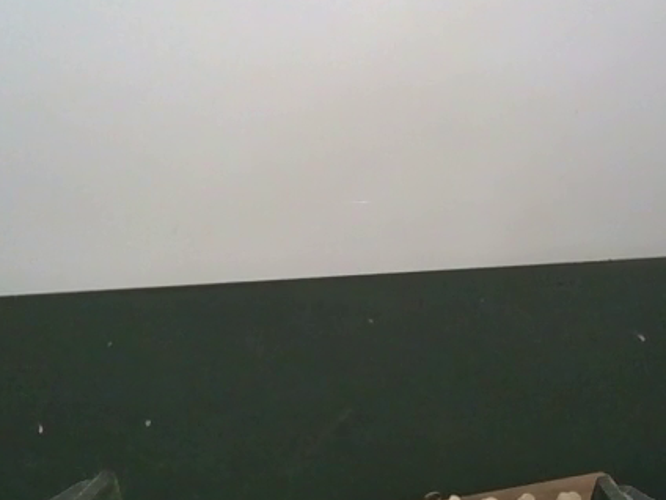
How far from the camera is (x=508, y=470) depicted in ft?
1.613

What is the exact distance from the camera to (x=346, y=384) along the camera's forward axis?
0.568 metres

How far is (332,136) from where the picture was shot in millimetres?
659

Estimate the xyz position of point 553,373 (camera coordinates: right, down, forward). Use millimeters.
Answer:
(220, 123, 598)

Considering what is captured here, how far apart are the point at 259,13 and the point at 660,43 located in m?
0.431

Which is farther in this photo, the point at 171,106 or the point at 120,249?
the point at 120,249

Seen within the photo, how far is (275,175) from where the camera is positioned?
0.673 m

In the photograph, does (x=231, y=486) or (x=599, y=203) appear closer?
(x=231, y=486)

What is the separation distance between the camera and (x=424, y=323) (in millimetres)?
656

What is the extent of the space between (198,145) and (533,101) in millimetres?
362

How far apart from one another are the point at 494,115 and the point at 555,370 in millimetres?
282

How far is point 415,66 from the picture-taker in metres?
0.635

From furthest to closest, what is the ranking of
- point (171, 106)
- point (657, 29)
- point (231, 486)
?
1. point (657, 29)
2. point (171, 106)
3. point (231, 486)

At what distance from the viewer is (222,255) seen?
715 mm

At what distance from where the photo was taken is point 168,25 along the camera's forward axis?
571 millimetres

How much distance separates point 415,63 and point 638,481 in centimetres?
44.1

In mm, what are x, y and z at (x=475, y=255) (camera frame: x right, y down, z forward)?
(182, 8, 785)

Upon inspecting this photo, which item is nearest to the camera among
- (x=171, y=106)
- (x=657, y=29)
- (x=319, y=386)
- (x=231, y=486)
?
(x=231, y=486)

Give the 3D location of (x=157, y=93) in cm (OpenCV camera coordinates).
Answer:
(-16.5, -14.7, 60.2)

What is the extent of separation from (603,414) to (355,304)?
0.903 ft

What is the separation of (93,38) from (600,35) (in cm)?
50.1

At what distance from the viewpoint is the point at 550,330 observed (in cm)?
65.8

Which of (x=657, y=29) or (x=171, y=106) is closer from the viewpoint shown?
(x=171, y=106)
